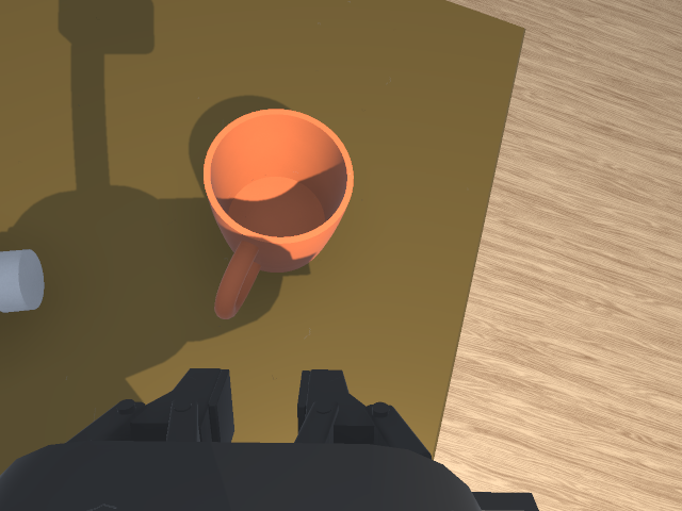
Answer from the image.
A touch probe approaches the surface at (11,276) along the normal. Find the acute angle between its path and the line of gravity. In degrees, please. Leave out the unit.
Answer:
8
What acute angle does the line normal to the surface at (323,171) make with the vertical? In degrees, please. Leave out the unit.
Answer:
86
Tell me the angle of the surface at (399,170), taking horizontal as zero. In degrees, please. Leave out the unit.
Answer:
0
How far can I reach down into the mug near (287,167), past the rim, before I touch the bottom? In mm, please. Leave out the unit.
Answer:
62
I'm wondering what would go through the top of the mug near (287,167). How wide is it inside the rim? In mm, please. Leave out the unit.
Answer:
67
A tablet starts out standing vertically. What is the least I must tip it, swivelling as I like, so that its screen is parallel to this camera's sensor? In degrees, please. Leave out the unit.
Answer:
70
